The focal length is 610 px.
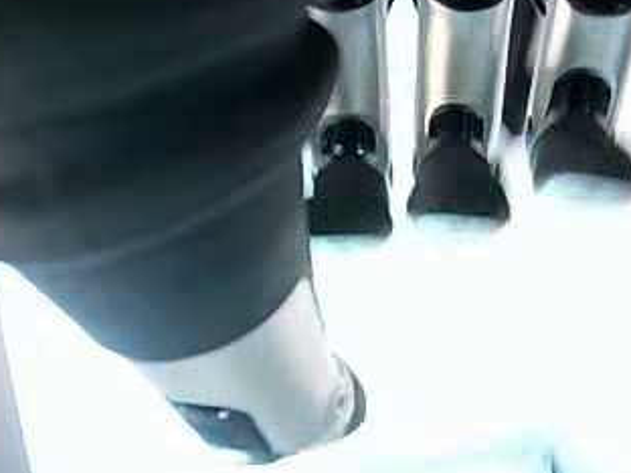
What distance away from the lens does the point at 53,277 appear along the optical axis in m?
0.079

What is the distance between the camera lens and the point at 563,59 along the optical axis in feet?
0.386

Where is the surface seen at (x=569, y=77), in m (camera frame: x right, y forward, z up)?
(0.051, 0.118, 0.032)

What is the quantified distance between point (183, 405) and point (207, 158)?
0.063 metres

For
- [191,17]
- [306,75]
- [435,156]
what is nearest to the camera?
[191,17]

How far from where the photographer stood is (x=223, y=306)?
9.1 cm

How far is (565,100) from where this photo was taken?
0.117 meters

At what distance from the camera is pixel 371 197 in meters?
0.124

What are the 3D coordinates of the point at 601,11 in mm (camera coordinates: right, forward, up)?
(54, 112, 43)

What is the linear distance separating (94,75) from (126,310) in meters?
0.039

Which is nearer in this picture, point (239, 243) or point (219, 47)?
point (219, 47)

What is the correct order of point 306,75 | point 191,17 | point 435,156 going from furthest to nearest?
point 435,156
point 306,75
point 191,17

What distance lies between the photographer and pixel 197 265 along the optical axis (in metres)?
0.078

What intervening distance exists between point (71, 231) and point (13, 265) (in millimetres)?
14

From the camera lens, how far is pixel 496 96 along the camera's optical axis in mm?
122

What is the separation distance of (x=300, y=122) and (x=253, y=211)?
1.2 cm

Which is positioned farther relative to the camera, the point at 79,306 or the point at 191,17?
the point at 79,306

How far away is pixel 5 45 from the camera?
0.052m

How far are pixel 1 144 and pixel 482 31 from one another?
0.082 m

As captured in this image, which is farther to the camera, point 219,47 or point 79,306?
point 79,306

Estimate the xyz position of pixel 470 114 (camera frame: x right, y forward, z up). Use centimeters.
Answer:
(3.1, 12.0, 2.4)

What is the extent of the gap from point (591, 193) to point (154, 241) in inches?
3.09

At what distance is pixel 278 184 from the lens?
7.7 centimetres
